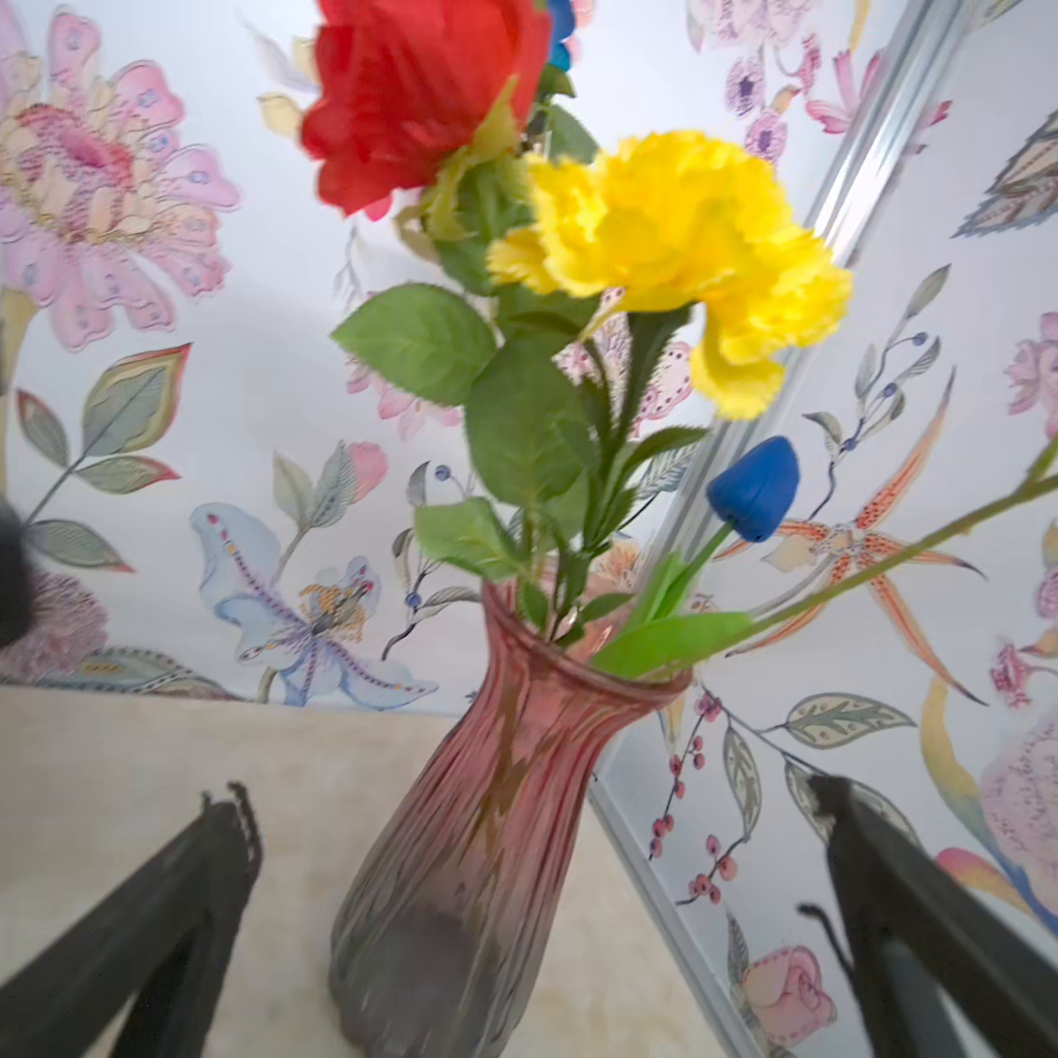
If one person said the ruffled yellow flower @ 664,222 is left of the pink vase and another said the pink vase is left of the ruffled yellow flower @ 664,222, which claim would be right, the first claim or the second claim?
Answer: the second claim
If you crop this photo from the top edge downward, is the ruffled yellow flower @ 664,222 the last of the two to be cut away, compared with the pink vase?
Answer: no
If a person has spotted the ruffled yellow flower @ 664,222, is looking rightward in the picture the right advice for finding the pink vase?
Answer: no
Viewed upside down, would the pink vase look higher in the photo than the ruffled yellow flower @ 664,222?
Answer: yes
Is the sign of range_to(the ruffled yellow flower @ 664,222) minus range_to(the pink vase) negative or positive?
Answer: negative
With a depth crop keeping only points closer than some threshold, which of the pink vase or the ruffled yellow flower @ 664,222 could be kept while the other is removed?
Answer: the ruffled yellow flower
